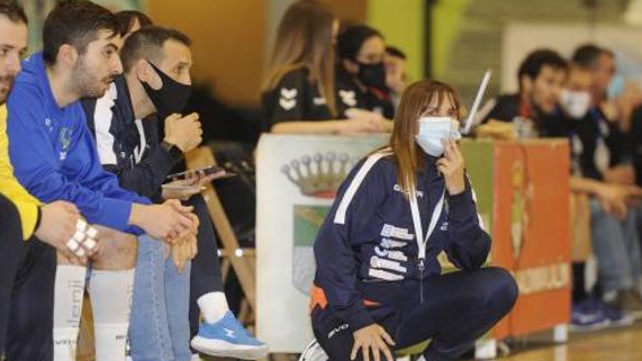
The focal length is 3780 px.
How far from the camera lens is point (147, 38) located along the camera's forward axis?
11701 millimetres

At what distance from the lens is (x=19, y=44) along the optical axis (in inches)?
389

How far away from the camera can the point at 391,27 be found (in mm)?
29626

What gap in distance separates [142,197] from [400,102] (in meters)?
0.90

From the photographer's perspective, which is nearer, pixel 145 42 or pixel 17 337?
pixel 17 337

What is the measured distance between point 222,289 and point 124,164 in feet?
2.30

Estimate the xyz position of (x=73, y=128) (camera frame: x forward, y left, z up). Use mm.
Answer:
(10712, 700, 146)

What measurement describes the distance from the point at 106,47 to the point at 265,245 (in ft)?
9.05

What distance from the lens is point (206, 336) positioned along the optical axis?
11.6 m

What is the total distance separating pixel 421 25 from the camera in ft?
94.5

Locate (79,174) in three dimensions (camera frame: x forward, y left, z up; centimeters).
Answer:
(1077, 69, 2)

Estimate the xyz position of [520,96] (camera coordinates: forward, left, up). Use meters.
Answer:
(16.58, -0.87, 0.37)

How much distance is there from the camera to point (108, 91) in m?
11.3

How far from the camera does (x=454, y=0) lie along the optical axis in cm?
2835

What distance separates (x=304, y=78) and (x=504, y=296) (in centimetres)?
273

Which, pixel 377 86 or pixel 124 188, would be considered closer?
pixel 124 188

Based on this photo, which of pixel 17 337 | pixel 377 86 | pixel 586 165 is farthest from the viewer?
pixel 586 165

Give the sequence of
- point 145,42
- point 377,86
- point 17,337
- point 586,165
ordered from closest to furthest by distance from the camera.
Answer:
point 17,337, point 145,42, point 377,86, point 586,165

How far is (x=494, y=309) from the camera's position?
1144 centimetres

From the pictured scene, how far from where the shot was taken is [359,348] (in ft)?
35.9

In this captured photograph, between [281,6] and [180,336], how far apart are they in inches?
950

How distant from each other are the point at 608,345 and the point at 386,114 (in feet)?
4.53

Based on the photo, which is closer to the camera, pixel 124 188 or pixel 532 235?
pixel 124 188
